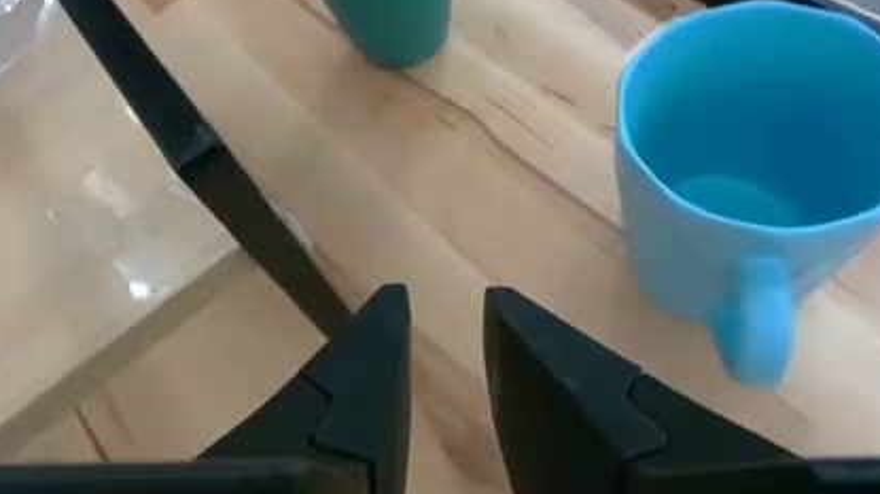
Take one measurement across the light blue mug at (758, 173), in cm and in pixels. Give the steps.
Real span: about 8.3 cm
Endpoints: (620, 76), (861, 245)
Apparent span = sqrt((861 - 620)^2 + (245 - 76)^2) = 294 px
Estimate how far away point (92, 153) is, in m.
0.188
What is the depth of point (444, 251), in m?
0.314
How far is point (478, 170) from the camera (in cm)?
33.2
